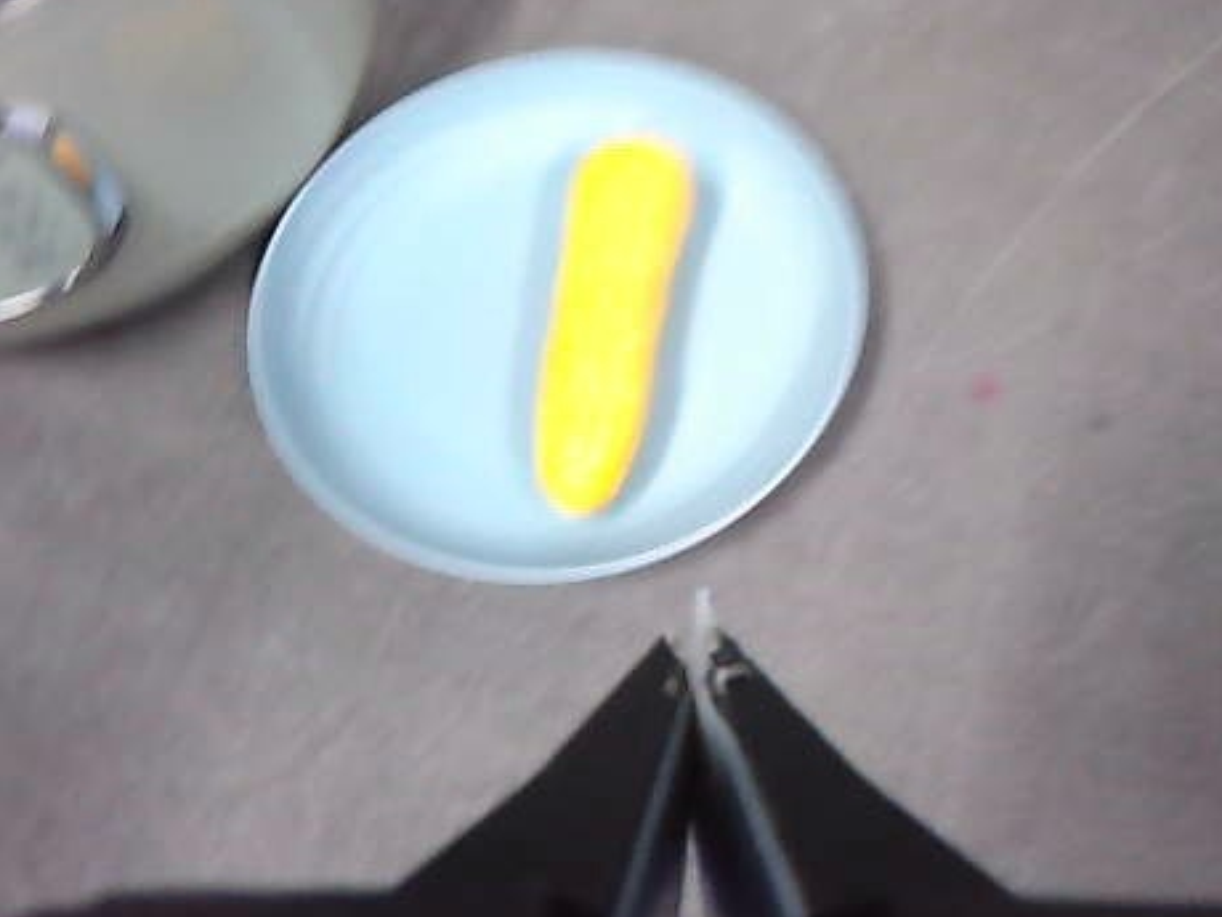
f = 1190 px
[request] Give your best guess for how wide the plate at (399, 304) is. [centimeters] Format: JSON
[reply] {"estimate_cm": 20.1}
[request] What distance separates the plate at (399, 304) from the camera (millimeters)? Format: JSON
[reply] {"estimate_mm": 418}
